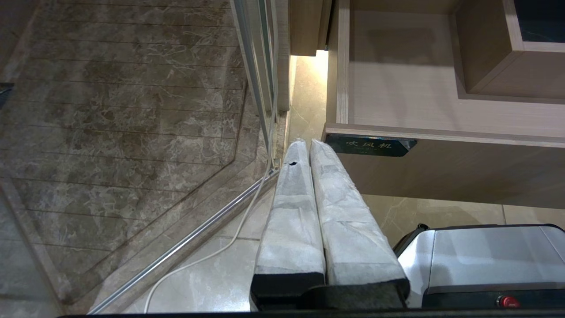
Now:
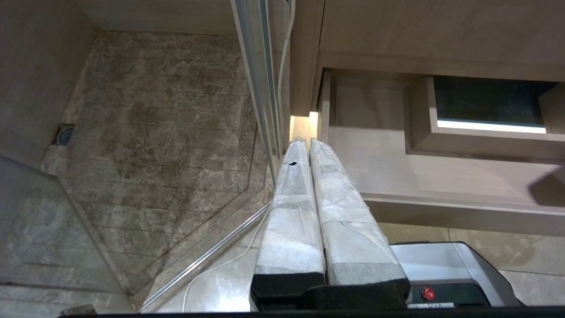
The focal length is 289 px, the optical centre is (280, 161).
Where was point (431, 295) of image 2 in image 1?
[512, 308]
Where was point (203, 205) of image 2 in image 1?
[174, 182]
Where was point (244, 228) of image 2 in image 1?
[228, 212]
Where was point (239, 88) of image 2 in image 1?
[225, 37]
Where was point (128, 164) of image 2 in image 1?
[80, 131]
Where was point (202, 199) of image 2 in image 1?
[174, 175]
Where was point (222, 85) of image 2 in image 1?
[204, 34]
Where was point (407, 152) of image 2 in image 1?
[459, 96]
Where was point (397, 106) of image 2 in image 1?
[441, 33]
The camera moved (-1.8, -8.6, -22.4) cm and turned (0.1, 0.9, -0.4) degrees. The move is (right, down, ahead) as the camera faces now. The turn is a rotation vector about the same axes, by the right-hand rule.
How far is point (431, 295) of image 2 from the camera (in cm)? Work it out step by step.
Match in image 1: (512, 308)
Lens distortion: small
Without the rotation = (512, 308) rotated by (-0.1, -0.9, 0.4) degrees = (504, 308)
Shift in x = 504 - 431 = 73 px
Pixels from centre = 504 - 280 = 224 px
Depth = (focal length * move right - pixels from centre * move ahead) / shift = (289 * (-1.8) - 224 * (-22.4)) / 73 = (-520.2 - (-5017.6)) / 73 = 4497.4 / 73 = 61.6 cm
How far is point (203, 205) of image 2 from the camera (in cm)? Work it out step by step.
Match in image 1: (174, 182)
Lens distortion: small
Without the rotation = (174, 182) rotated by (-0.1, -0.9, 0.4) degrees = (169, 182)
Shift in x = 169 - 203 = -34 px
Pixels from centre = 169 - 280 = -111 px
Depth = (focal length * move right - pixels from centre * move ahead) / shift = (289 * (-1.8) - (-111) * (-22.4)) / (-34) = (-520.2 - 2486.4) / (-34) = -3006.6 / (-34) = 88.4 cm
